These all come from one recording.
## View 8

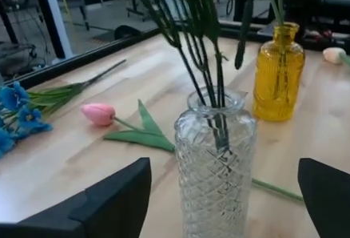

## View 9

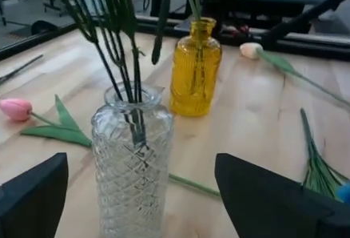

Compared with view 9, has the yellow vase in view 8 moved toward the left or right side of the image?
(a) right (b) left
(a) right
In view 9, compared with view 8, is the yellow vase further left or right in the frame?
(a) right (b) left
(b) left
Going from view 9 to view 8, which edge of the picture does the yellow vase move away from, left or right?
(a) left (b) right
(a) left
